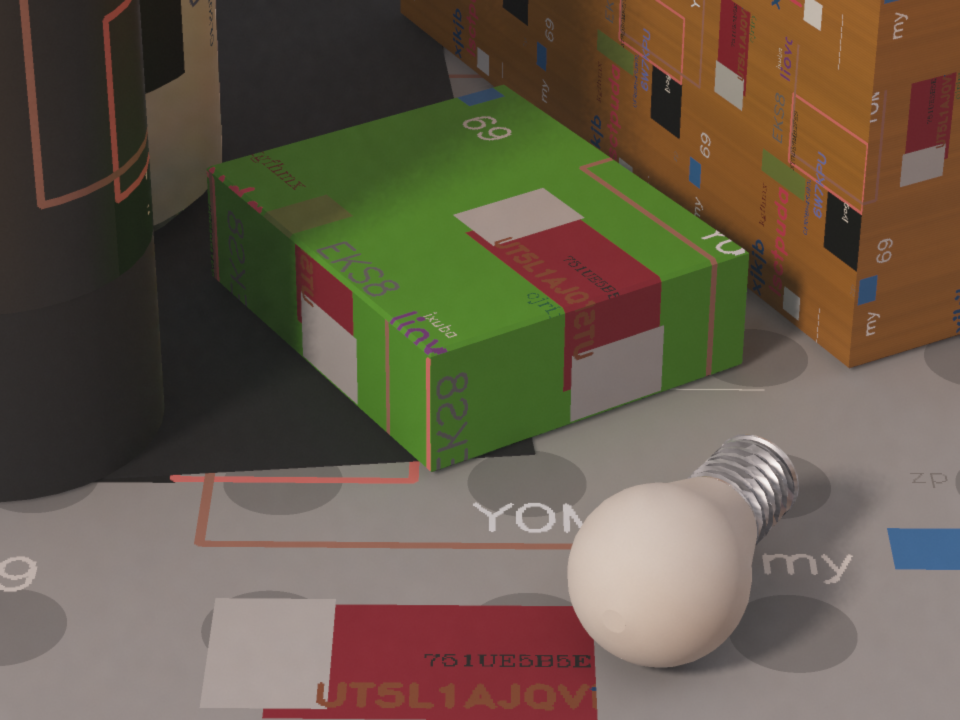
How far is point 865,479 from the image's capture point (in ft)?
1.730

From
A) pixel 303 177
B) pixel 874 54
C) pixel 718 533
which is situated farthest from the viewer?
pixel 303 177

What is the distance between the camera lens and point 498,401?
0.528m

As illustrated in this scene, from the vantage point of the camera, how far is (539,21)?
2.091 feet

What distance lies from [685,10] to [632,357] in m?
0.082

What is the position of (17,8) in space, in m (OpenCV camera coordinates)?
(-0.077, -0.059, 0.470)

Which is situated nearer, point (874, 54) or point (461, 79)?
point (874, 54)

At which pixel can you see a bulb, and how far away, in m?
(679, 555), 0.460 m

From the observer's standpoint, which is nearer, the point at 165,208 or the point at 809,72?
the point at 809,72

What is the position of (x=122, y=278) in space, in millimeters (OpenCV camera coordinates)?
(-65, -15, 511)

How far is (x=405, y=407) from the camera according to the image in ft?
1.732

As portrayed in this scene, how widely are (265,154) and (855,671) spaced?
176 millimetres

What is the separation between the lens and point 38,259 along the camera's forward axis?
49.5 cm

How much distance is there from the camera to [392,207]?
56.0 cm

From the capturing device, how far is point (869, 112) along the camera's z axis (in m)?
0.530

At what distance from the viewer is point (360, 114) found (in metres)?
0.655

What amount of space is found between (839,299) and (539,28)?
0.390 ft
